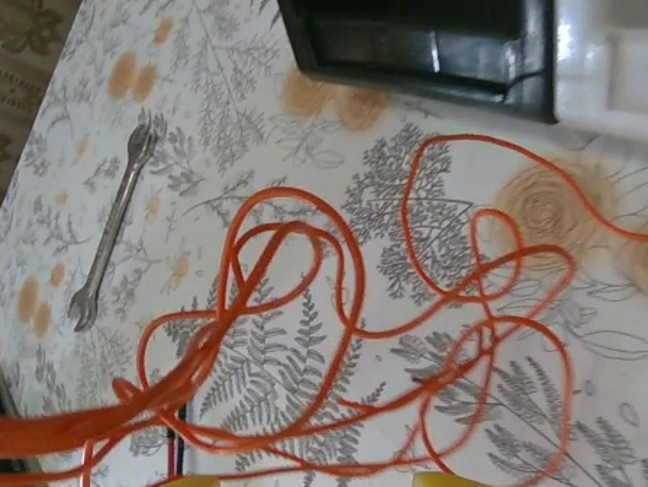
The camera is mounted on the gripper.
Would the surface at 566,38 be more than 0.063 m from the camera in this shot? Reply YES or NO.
YES.
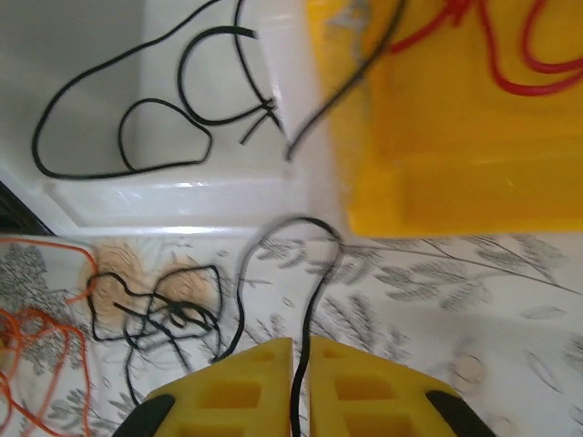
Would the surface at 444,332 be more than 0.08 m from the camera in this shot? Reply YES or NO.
YES.
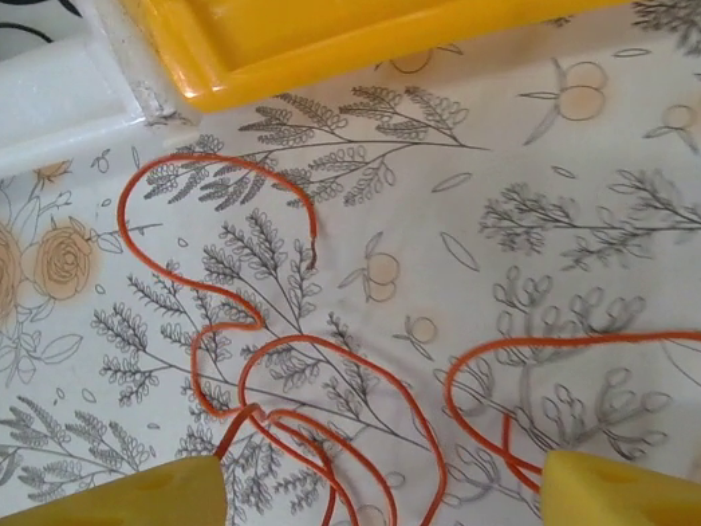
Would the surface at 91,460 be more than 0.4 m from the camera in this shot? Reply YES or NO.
NO.
